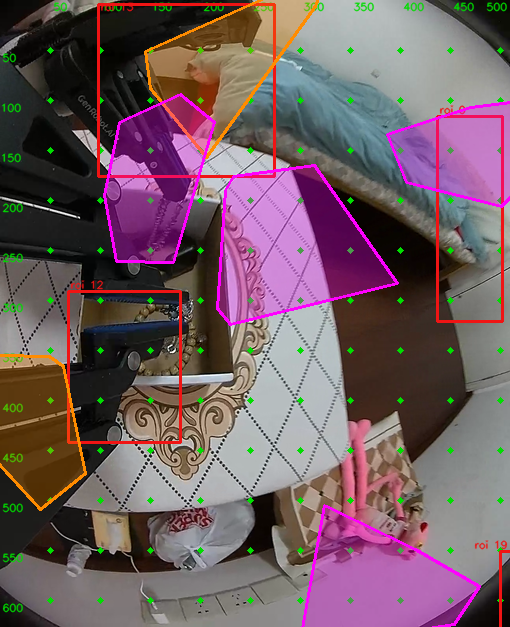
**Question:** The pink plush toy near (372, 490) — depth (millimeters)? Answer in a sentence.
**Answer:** The camera sees the pink plush toy near (372, 490) at a depth of 485 mm.

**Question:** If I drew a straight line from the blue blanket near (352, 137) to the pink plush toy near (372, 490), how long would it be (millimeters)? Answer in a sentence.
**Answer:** Going straight from the blue blanket near (352, 137) to the pink plush toy near (372, 490) covers 1002 mm.

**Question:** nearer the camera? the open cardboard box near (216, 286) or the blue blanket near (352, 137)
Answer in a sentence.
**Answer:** Between the open cardboard box near (216, 286) and the blue blanket near (352, 137), the lens is nearest to the open cardboard box.

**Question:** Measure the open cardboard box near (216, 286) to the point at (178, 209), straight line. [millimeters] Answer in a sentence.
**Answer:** The segment joining the open cardboard box near (216, 286) and the point at (178, 209) has a length of 93 mm.

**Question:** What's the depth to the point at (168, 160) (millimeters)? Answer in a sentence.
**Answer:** Along the camera's viewing axis, the point at (168, 160) is 140 mm out.

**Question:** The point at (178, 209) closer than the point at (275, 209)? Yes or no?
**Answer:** Yes

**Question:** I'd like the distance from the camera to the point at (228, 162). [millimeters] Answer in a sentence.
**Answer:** In this image, the depth of the point at (228, 162) is roughly 374 mm.

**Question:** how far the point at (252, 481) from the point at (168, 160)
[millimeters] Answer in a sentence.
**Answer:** The segment joining the point at (252, 481) and the point at (168, 160) has a length of 309 mm.

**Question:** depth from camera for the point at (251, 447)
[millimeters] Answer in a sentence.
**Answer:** In this image, the depth of the point at (251, 447) is roughly 233 mm.

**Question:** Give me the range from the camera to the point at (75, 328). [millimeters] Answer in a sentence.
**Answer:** From the lens, the point at (75, 328) is about 205 mm away.

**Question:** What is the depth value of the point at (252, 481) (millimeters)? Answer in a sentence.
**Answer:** The point at (252, 481) appears at a camera distance of 218 mm.

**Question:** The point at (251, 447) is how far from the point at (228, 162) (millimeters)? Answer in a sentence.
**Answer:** A straight line from the point at (228, 162) to the point at (251, 447) would be 439 mm long.

